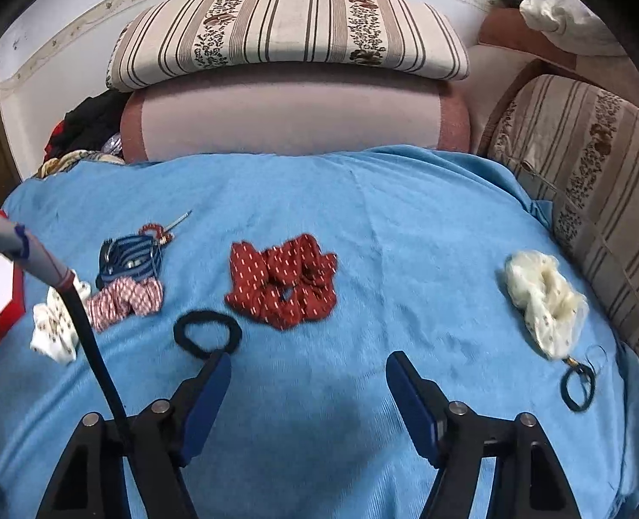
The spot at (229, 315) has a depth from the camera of 19.6 cm.
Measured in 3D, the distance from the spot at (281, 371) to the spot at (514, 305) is 24.1 cm.
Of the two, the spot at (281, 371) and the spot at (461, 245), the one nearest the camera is the spot at (281, 371).
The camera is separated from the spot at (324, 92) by 42.0 cm.
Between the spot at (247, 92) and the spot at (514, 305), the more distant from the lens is the spot at (247, 92).
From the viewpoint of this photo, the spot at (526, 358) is 17.5 cm away.
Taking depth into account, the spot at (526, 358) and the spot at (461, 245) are 14.9 cm apart.
